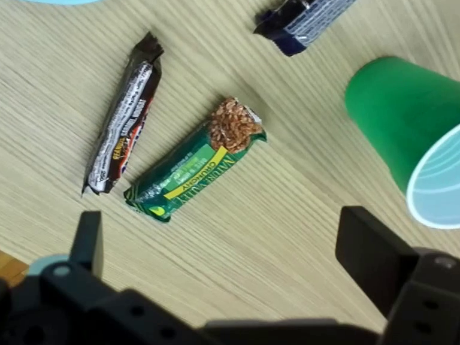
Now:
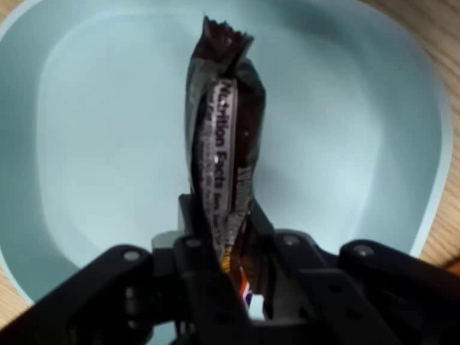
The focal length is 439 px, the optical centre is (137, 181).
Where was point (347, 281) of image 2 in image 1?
on the gripper
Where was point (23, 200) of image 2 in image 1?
out of view
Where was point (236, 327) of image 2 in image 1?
on the gripper
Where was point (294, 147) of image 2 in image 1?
out of view
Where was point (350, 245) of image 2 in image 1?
on the gripper
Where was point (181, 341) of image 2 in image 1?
on the gripper
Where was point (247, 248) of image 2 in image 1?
on the gripper
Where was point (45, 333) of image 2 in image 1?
on the gripper
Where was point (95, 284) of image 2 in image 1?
on the gripper
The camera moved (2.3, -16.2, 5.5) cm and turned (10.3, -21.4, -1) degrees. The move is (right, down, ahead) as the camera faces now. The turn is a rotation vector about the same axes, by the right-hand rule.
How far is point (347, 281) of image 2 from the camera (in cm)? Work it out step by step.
In image 1: it moves with the camera, so can't triangulate
Depth by eye ≈ 10.4 cm
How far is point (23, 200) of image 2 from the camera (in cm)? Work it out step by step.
In image 1: out of view, so can't triangulate
Depth by eye ≈ 23.1 cm
